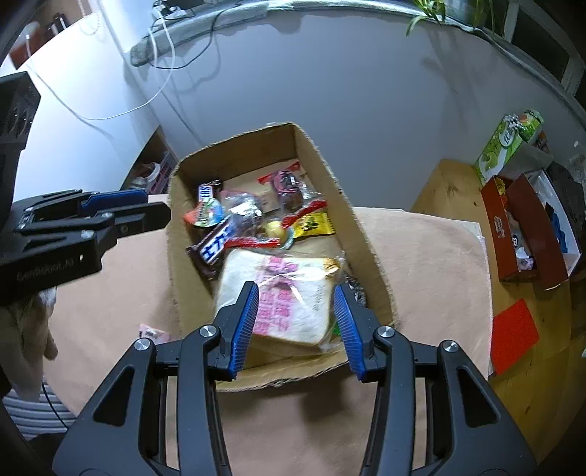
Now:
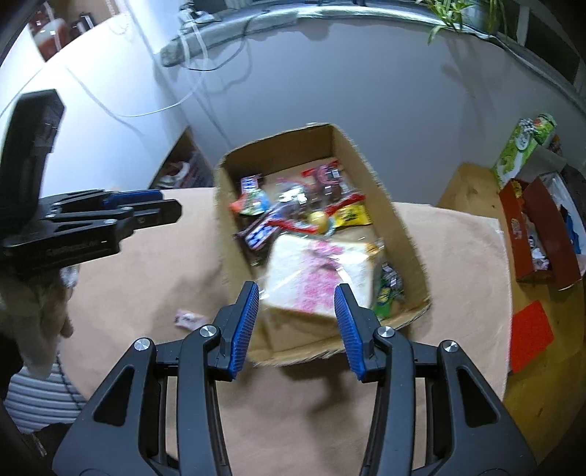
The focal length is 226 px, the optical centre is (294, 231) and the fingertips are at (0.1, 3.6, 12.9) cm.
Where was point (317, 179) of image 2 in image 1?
[274, 187]
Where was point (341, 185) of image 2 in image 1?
[302, 190]
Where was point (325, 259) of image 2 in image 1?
[279, 277]
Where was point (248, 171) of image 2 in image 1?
[206, 177]
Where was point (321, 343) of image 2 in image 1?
[274, 369]
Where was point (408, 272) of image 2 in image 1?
[374, 290]
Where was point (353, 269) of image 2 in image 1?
[309, 288]
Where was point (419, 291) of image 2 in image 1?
[384, 312]
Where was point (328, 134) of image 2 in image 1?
[290, 134]
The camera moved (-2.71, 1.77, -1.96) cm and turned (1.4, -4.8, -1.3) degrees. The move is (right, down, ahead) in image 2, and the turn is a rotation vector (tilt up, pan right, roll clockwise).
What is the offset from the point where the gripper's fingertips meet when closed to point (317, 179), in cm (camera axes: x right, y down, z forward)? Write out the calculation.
Same point in image 1: (274, 187)
Lens distortion: small
With the camera's turn undone = (274, 187) rotated by (-1.4, 4.8, 1.3) degrees = (294, 193)
Disparity in x = 294 - 317 = -23 px
Pixels from centre = 294 - 294 = 0 px
Depth = (focal length * move right - pixels from centre * move ahead) / disparity = (226 * (-2.71) - 0 * (-1.96)) / (-23) = (-612.46 - 0) / (-23) = -612.46 / (-23) = 26.6 cm
Right of the camera = (x - centre x) * depth / focal length = (317 - 294) * 26.6 / 226 = 2.7 cm
Down from the camera = (y - centre y) * depth / focal length = (179 - 231) * 26.6 / 226 = -6.1 cm
From the fingertips = (right, down, depth) - fingertips = (2.7, -6.1, 26.6) - (0.1, 3.6, 12.9) = (2.6, -9.7, 13.7) cm
Is that point where the fingertips would close? no
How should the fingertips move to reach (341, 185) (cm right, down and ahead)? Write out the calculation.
Same point in image 1: (302, 190)
Lens distortion: too large to triangulate
Depth: about 25.8 cm
Right of the camera: about 5.5 cm
Down from the camera: about -5.4 cm
From the fingertips = (right, down, depth) - fingertips = (5.5, -5.4, 25.8) - (0.1, 3.6, 12.9) = (5.4, -9.0, 12.9) cm
Is that point where the fingertips would close? no
